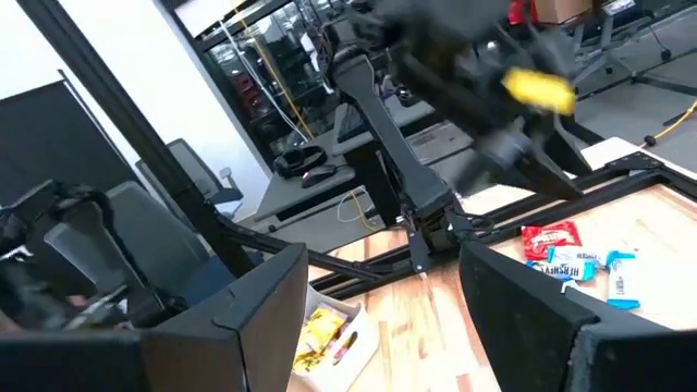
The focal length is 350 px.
As far as I can tell, point (129,274) is 0.723 m from the camera.
Looking through the camera, point (672,237) is about 0.482 m away.
Measured from the camera, point (134,225) is 1.681 m away.
The distance between the lens and point (408,265) is 0.663 m.
Point (408,265) and point (671,82) are 2.725 m apart.
The distance from the camera to point (671,82) is 2.313 m.
